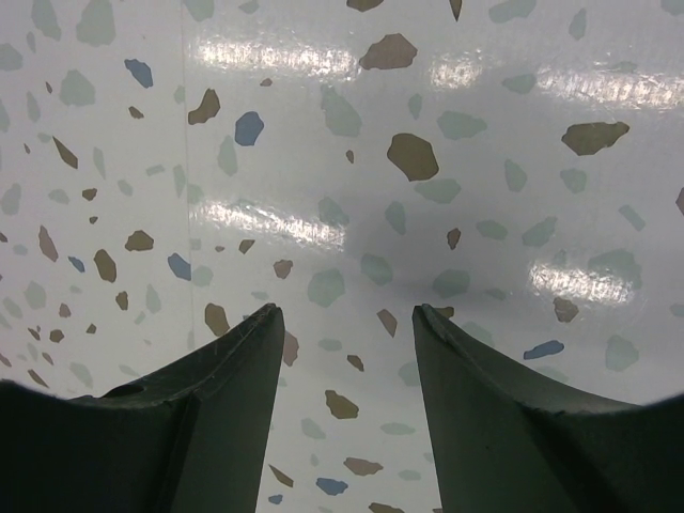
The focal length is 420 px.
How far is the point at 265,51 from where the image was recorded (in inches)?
6.48

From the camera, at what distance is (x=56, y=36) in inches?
7.48

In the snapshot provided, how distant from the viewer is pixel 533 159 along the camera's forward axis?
0.491 ft

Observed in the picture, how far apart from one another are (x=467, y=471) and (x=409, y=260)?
10.2cm

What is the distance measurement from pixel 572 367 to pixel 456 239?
2.79 inches

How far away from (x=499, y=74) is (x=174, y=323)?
19.5 centimetres

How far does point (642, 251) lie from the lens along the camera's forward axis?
0.149m

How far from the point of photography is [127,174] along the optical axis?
0.204m

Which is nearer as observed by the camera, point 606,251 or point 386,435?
point 606,251

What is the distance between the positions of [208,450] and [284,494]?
0.202 metres

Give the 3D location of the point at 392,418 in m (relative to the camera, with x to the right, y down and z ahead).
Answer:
(0.021, 0.076, 0.206)

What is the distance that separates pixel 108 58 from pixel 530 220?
194mm

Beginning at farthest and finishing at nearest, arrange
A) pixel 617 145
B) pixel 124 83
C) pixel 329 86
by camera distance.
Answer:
pixel 124 83
pixel 329 86
pixel 617 145

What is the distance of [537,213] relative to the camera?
0.155 m

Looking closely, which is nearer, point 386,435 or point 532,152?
point 532,152

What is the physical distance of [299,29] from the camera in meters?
0.158

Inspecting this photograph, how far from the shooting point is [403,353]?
7.55 inches

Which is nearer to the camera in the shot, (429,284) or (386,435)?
(429,284)

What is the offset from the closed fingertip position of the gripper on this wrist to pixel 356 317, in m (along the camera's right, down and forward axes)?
(0.004, 0.007, 0.044)

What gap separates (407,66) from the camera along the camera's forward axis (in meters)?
0.152

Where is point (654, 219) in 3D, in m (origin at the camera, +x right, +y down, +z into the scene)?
(0.106, -0.015, 0.145)

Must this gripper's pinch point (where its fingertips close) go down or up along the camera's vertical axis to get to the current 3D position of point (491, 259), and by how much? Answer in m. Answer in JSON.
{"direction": "up", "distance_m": 0.019}

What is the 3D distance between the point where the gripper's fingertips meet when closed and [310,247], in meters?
0.049

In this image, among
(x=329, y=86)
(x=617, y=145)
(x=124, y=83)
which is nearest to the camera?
(x=617, y=145)

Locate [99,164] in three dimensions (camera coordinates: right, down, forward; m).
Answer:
(-0.124, -0.049, 0.206)

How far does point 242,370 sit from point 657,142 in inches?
5.81

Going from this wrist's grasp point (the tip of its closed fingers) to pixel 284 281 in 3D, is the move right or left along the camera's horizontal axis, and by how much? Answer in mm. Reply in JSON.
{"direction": "left", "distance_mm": 29}
